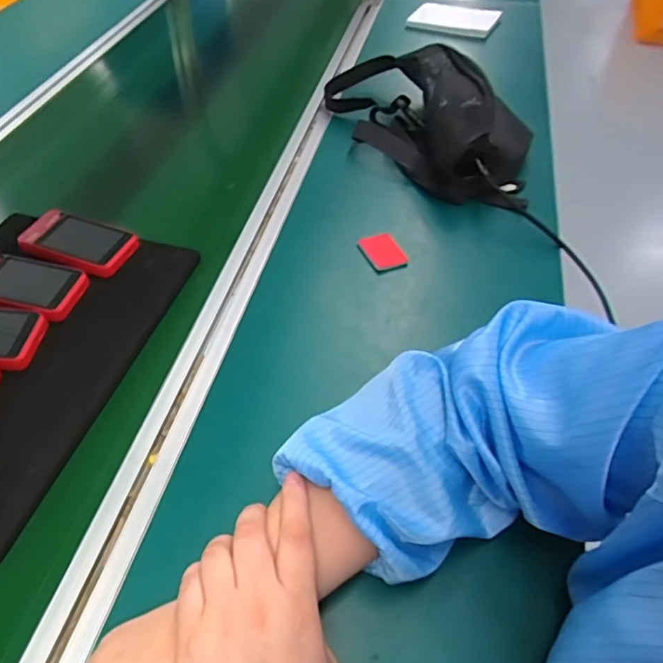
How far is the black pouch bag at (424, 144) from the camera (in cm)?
69.8
